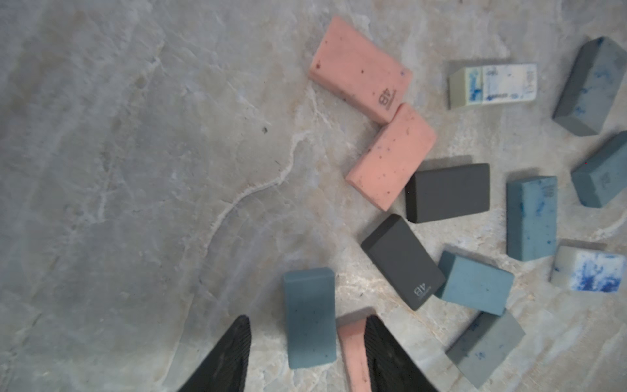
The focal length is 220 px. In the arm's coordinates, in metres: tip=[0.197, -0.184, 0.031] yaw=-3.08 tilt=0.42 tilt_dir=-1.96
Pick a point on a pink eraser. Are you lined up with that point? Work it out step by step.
Pink eraser: pixel (351, 349)
Where the gripper would land: (305, 309)
Offset right in the image: about 0.024 m
Offset up in the image: about -0.023 m
Image right, in the arm's axes = (cos(yaw), sin(yaw)) = (cos(-3.08), sin(-3.08)) = (-0.998, -0.062)
Image up, in the arm's axes = (-sin(yaw), cos(yaw)) = (0.062, -0.998)
Move = offset right * image right + offset up * image up = 0.024 * (-0.998, -0.062) + (-0.023) * (0.062, -0.998) = (-0.025, 0.021) m
New position = tip + move = (0.197, -0.184) + (-0.025, 0.021) = (0.172, -0.163) m
Distance to move = sqrt((-0.025)^2 + 0.021^2) = 0.033 m
Lined up (within 0.02 m)? 0.033 >= 0.02, so no
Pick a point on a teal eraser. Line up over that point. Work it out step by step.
Teal eraser: pixel (311, 339)
Where the gripper would land: (305, 309)
Offset right in the image: about 0.002 m
Offset up in the image: about -0.015 m
Image right, in the arm's axes = (cos(yaw), sin(yaw)) = (cos(-3.08), sin(-3.08)) = (-0.998, -0.062)
Image up, in the arm's axes = (-sin(yaw), cos(yaw)) = (0.062, -0.998)
Move = offset right * image right + offset up * image up = 0.002 * (-0.998, -0.062) + (-0.015) * (0.062, -0.998) = (-0.003, 0.015) m
New position = tip + move = (0.197, -0.184) + (-0.003, 0.015) = (0.194, -0.169) m
Distance to move = sqrt((-0.003)^2 + 0.015^2) = 0.015 m
Lined up before moving (within 0.02 m)? 0.015 < 0.02, so yes
